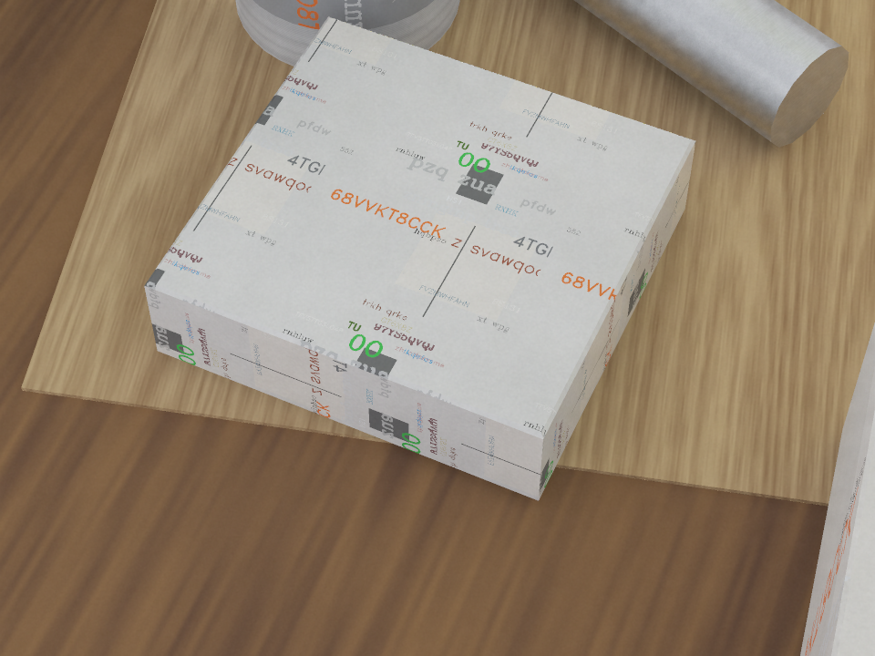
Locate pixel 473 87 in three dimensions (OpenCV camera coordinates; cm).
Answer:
(0.8, -5.3, 44.0)

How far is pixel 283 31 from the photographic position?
1.540 feet

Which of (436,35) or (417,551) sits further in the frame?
(436,35)

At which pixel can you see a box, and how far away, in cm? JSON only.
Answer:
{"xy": [424, 253], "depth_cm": 41.3}

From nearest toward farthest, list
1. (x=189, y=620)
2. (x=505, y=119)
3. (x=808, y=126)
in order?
(x=189, y=620), (x=505, y=119), (x=808, y=126)

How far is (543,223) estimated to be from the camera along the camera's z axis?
41.8 cm

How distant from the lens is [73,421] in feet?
1.379

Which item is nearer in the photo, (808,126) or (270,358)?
(270,358)

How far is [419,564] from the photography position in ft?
1.313

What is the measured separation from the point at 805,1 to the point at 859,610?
0.729ft

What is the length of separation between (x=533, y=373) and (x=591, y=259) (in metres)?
0.031

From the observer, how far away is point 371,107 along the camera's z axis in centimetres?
43.7

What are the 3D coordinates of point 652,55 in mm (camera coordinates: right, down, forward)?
(50, -64, 468)

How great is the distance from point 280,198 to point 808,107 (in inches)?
4.91

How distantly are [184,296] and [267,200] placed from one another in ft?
0.096

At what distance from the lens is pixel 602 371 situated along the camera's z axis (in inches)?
16.71

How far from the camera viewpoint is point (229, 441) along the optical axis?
417mm

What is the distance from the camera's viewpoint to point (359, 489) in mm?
410
